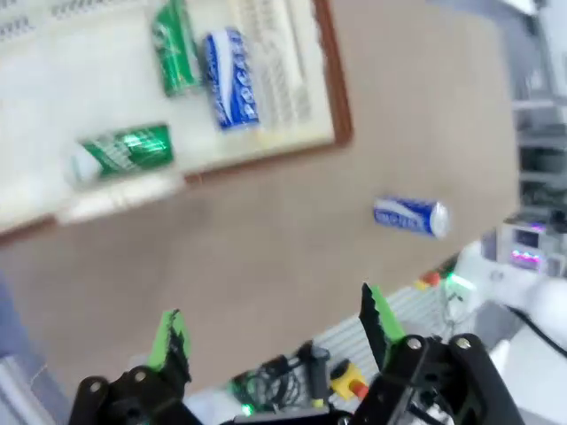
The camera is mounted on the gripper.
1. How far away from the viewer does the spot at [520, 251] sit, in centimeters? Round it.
about 245 cm
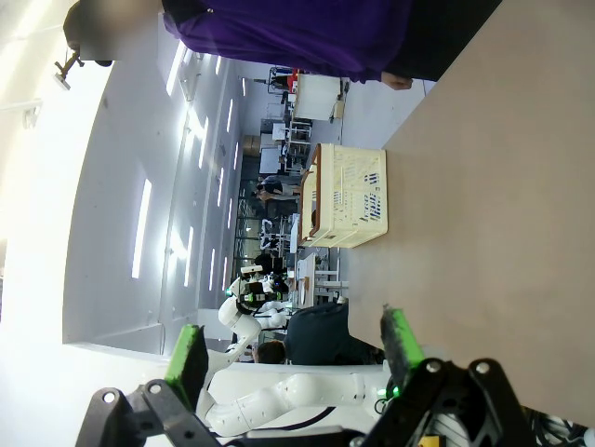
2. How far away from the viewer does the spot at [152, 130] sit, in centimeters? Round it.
about 311 cm
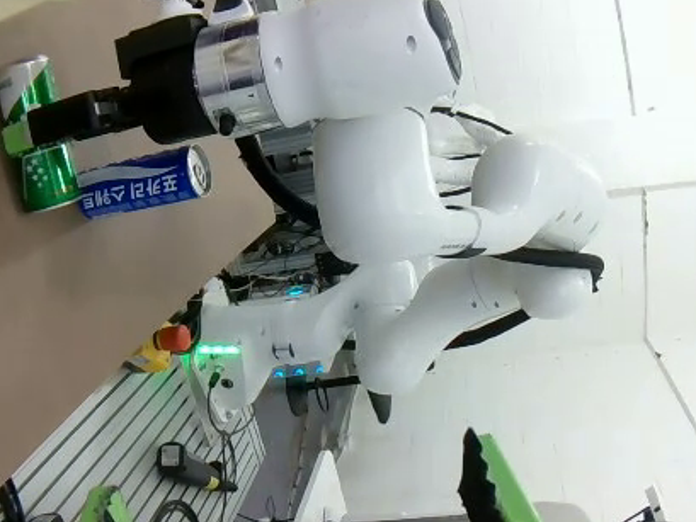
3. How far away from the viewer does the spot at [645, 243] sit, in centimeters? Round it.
about 401 cm
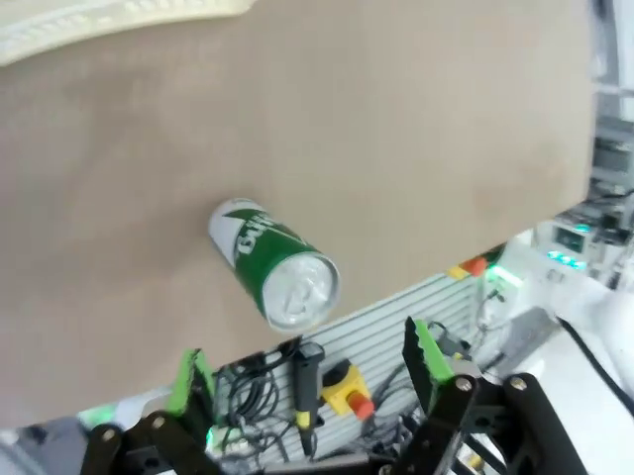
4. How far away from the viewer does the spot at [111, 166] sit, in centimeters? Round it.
about 25 cm
